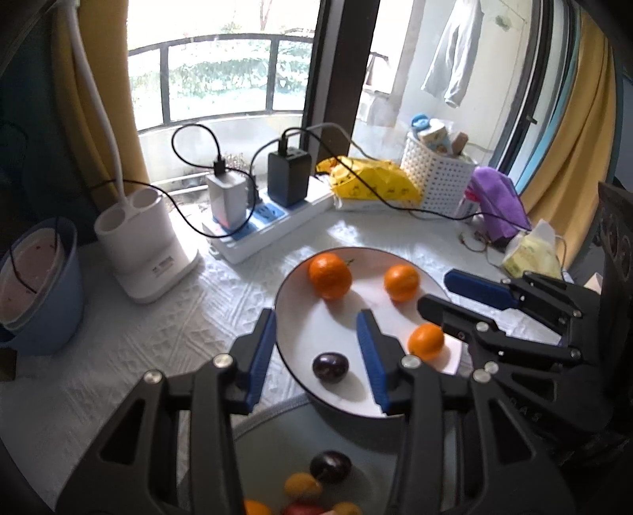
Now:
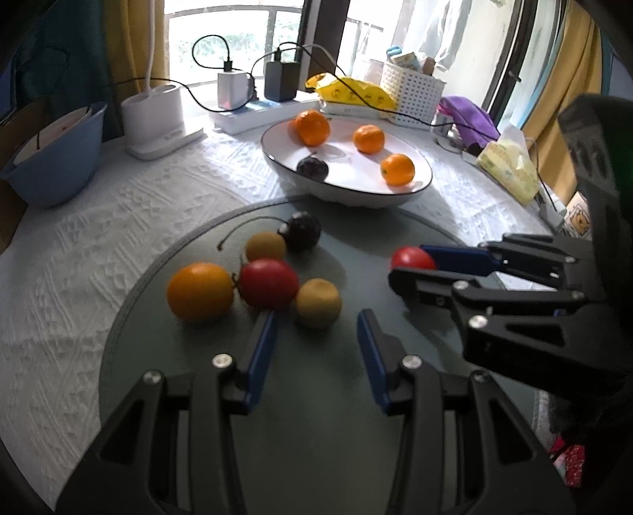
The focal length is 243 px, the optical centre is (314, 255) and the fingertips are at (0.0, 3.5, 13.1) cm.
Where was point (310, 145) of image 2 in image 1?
[328, 300]
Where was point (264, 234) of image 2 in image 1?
[298, 480]
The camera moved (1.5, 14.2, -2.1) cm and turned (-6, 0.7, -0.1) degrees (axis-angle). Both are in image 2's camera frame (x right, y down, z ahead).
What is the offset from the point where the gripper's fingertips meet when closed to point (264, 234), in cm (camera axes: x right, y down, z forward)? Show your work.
Match in image 1: (298, 480)
Lens distortion: too large to triangulate
Estimated depth ≈ 14.1 cm
Right of the camera = (x - centre x) · depth / focal length = (264 - 314) · 14.1 / 243 = -2.9 cm
Down from the camera = (y - centre y) · depth / focal length = (234 - 255) · 14.1 / 243 = -1.2 cm
From the fingertips = (right, down, depth) - fingertips = (-2.9, -1.2, 14.1) - (0.0, 3.5, 13.1) = (-2.9, -4.7, 1.0) cm
Would the fingertips close on that exact spot? no
